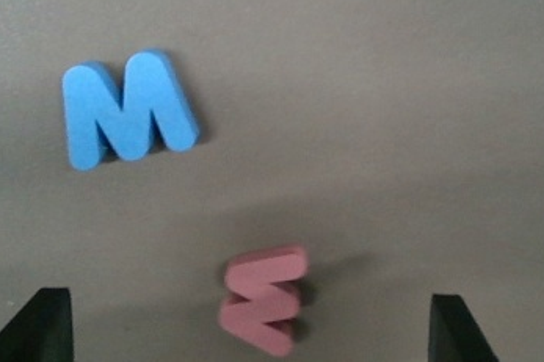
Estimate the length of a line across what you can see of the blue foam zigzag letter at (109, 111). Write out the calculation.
Physical size ≈ 3.6 cm
Opposite edges: (64, 120), (186, 96)
Size in pixels = √((186 − 64)² + (120 − 96)²) = 124 px
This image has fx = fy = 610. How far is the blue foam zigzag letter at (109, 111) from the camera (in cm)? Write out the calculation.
Distance = focal length × physical size ÷ size in pixels = 610 × 3.6 ÷ 124 = 17.7 cm
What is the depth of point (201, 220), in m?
0.190
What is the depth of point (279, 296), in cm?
18.7
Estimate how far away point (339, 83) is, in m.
0.181
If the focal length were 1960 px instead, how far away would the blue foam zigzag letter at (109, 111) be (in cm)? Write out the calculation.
Distance = focal length × physical size ÷ size in pixels = 1960 × 3.6 ÷ 124 = 56.9 cm
